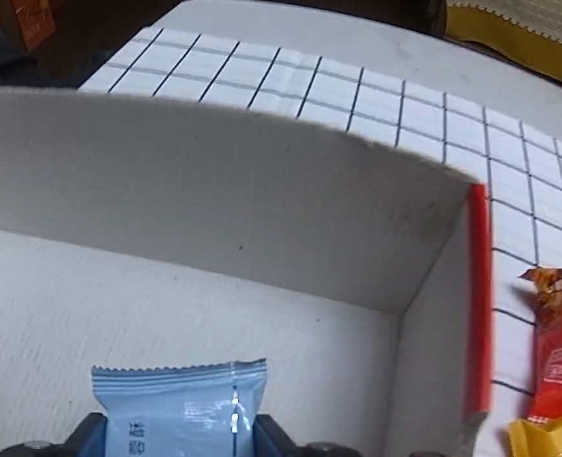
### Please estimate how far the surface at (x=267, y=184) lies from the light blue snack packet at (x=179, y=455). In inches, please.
4.9 inches

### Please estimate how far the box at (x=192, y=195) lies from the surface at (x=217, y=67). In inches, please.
8.6 inches

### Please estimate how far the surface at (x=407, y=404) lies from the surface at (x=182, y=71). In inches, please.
12.7 inches

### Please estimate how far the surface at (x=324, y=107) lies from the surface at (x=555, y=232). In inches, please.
8.0 inches

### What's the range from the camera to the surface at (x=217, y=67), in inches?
15.9 inches

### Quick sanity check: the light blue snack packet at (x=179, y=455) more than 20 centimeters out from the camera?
no

